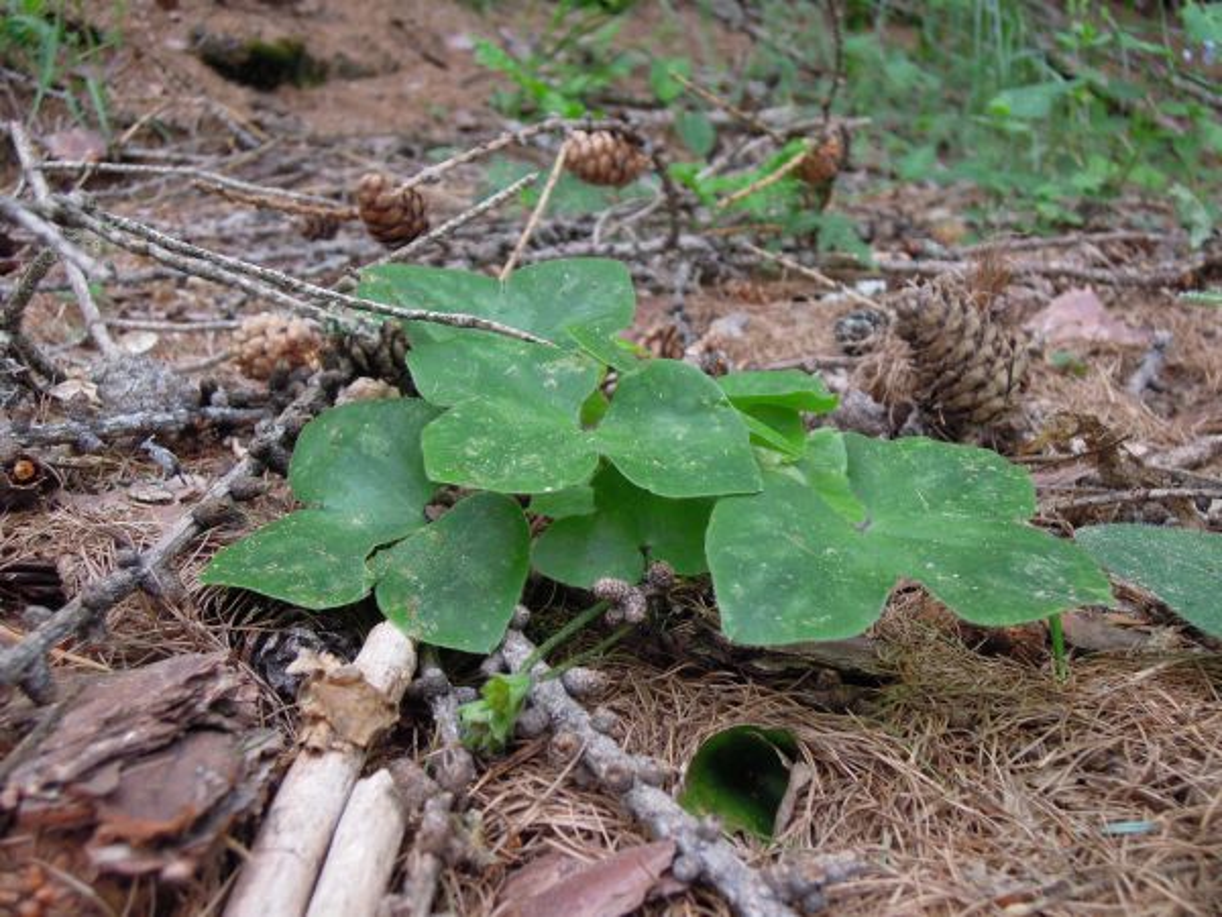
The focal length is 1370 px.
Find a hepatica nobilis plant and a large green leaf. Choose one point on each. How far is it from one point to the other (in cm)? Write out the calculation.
Hepatica nobilis plant: pixel (632, 486), depth ≈ 34.4 cm
Large green leaf: pixel (895, 541), depth ≈ 32.6 cm
Offset across the image ≈ 6.3 cm
Depth offset = 34.4 - 32.6 = 1.8 cm
Straight-line distance = sqrt(offset across the image^2 + depth offset^2) = sqrt(6.3^2 + 1.8^2) = 6.6 cm
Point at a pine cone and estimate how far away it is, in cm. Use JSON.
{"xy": [960, 355], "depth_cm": 41.9}
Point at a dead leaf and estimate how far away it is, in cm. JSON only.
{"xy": [1084, 322], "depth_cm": 54.5}
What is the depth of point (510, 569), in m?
0.32
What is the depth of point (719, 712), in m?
0.32
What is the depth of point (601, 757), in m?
0.30
